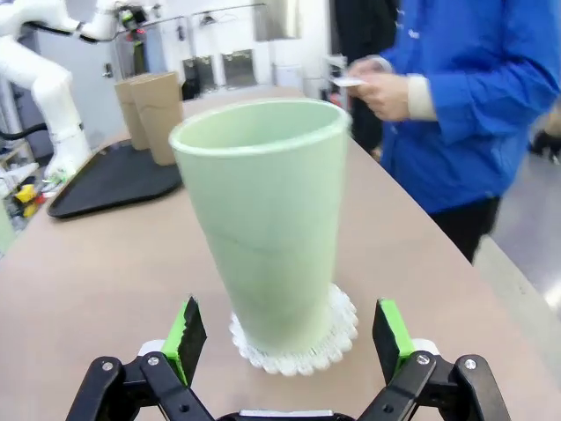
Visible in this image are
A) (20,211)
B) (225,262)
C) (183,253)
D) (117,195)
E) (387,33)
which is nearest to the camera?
(225,262)

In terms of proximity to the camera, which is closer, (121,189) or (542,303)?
(121,189)

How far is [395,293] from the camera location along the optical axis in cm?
25.4

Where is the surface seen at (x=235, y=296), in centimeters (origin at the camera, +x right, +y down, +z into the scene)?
(-2.7, 5.1, 18.4)

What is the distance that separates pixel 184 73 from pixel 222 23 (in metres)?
0.83

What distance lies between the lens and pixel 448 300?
0.779 ft

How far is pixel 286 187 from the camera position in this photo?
0.13 m

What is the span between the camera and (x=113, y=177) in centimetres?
53.4

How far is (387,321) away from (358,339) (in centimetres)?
12.2

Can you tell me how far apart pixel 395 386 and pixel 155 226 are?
0.36 m

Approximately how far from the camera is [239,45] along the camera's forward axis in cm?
379.7

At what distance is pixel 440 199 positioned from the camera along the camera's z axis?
0.55 metres

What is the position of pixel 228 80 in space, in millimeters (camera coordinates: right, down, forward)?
(-698, -1749, 4031)

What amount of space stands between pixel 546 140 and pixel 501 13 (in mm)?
3013

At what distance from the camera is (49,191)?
2.747ft

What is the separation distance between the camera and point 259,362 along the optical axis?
211 millimetres

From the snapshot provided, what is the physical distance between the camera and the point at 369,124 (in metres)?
2.40

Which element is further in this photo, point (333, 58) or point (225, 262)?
point (333, 58)

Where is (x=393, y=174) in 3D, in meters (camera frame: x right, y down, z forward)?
(0.243, -0.078, 0.659)

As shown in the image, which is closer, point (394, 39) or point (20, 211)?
point (20, 211)

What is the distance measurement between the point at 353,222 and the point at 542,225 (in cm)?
204.6

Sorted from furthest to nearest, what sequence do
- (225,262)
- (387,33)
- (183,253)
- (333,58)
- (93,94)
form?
(93,94) > (333,58) > (387,33) > (183,253) > (225,262)

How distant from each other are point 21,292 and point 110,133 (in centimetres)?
437.7
